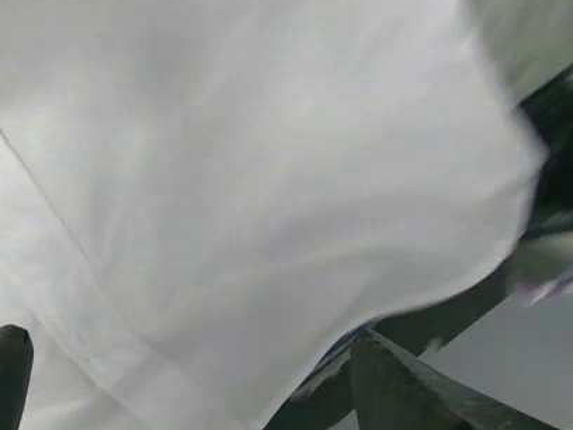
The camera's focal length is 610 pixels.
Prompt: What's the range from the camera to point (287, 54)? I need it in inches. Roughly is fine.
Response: Approx. 10 inches

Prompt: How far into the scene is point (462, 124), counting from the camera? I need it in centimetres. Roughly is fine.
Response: Approx. 32 centimetres

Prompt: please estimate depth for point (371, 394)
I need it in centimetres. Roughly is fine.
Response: Approx. 13 centimetres

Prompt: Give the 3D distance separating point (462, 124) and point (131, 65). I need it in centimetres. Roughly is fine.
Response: Approx. 18 centimetres

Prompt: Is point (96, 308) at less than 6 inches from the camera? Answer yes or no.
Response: No

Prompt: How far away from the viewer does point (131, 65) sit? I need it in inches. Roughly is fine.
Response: Approx. 8 inches

